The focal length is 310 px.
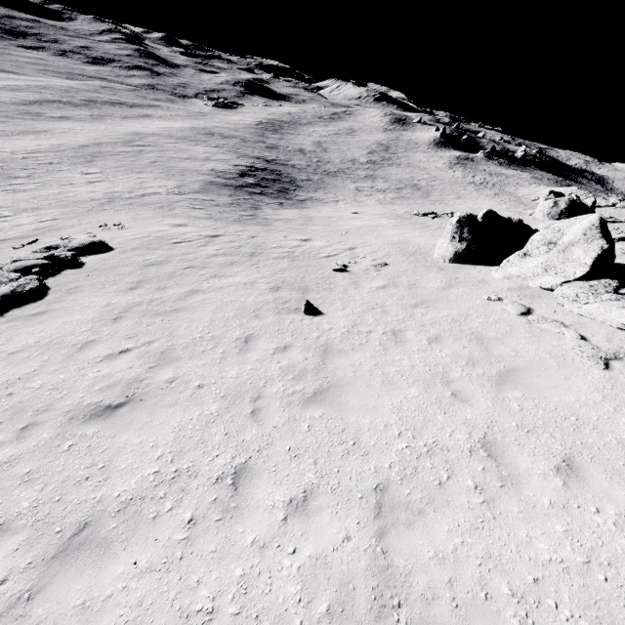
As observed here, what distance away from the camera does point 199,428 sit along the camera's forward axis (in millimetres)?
5883

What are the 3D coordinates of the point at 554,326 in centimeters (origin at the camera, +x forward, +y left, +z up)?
(883, -683, -40)

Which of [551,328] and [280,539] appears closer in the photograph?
[280,539]

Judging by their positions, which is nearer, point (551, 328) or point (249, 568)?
point (249, 568)

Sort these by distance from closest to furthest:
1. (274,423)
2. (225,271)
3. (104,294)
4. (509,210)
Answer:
(274,423) < (104,294) < (225,271) < (509,210)

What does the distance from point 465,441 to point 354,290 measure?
741 centimetres

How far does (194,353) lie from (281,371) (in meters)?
2.39

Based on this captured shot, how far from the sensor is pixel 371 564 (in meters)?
3.88

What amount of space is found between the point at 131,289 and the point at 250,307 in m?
4.55

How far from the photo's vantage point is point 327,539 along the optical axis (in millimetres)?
4145

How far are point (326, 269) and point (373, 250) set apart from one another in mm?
4765

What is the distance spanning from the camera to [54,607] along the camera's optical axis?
355 cm

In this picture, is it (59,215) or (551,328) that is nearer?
(551,328)

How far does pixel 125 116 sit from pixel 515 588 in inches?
3754

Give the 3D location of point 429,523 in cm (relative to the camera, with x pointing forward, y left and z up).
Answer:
(429, -160, -290)

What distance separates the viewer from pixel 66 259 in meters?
13.2

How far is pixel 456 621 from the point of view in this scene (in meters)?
3.39

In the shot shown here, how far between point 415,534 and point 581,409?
4.42 meters

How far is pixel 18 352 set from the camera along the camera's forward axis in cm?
781

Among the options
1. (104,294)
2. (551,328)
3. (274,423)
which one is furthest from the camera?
(104,294)

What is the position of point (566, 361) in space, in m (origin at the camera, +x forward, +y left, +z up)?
(7.47, -6.08, -1.18)

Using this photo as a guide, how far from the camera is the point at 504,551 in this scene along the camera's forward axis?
13.0 feet

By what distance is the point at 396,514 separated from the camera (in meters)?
4.42
